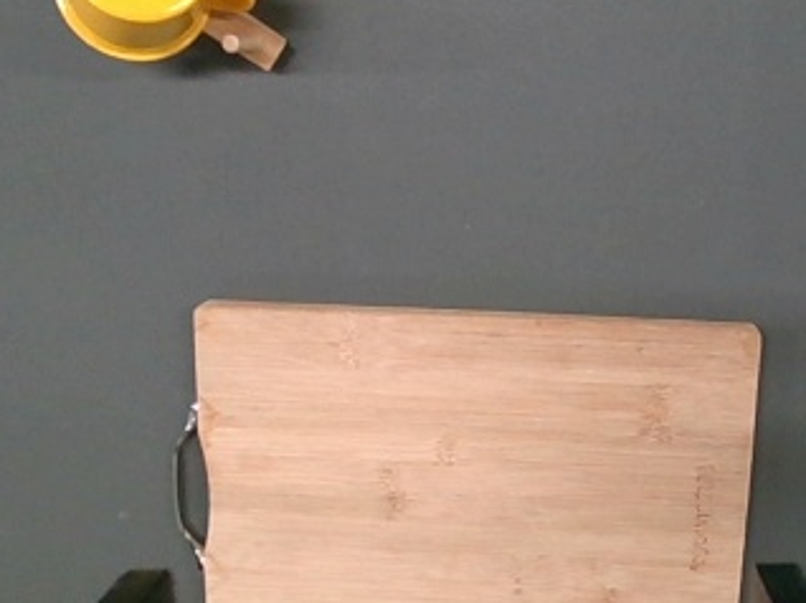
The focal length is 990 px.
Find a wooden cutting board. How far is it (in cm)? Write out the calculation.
Pixel: (462, 495)
Edges: (209, 487), (746, 510)
Size in pixels = √((746 − 209)² + (510 − 487)²) = 537 px
Physical size ≈ 32.6 cm
Distance from the camera = focal length × physical size ÷ size in pixels = 990 × 32.6 ÷ 537 = 60.1 cm
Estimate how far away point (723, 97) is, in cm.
55.4
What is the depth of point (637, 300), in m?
0.578
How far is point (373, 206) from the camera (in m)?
0.573
